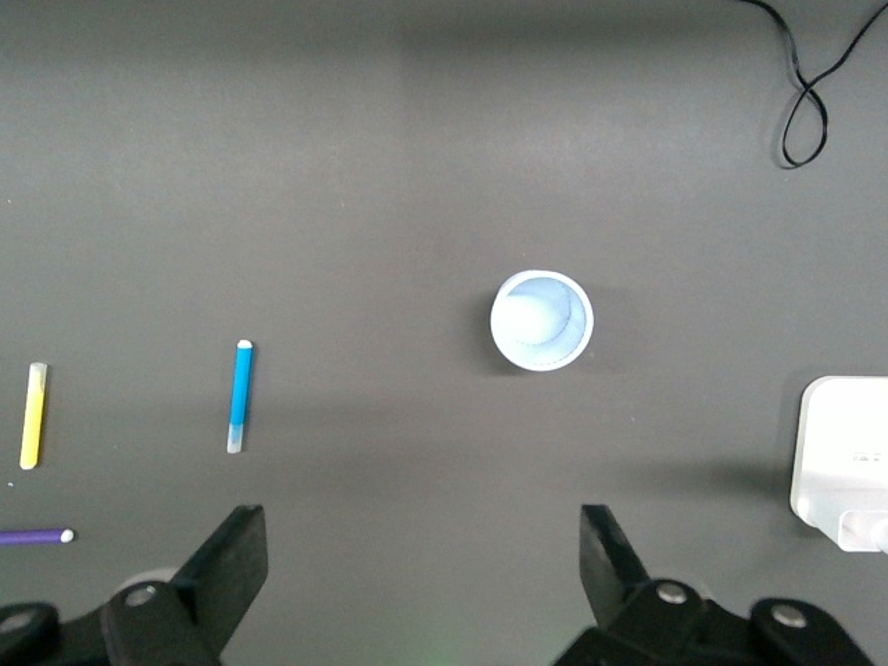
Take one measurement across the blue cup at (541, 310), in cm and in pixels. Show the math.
Real span ≈ 9.7 cm
Edges: (541, 272), (541, 371)
Apparent span = 371 - 272 = 99 px
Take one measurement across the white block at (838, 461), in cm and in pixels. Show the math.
Real span ≈ 16.8 cm
Edges: (838, 376), (838, 545)
Apparent span = 545 - 376 = 169 px
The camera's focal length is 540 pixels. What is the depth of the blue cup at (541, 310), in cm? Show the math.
Depth = focal length × real span / apparent span = 540 × 9.7 / 99 = 52.9 cm
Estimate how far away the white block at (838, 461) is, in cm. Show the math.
Depth = focal length × real span / apparent span = 540 × 16.8 / 169 = 53.7 cm
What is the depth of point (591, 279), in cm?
56.4
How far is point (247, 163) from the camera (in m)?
0.565
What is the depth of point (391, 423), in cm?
60.2
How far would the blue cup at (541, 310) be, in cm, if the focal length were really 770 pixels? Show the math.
Depth = focal length × real span / apparent span = 770 × 9.7 / 99 = 75.4 cm
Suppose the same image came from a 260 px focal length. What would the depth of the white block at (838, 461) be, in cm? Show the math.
Depth = focal length × real span / apparent span = 260 × 16.8 / 169 = 25.8 cm
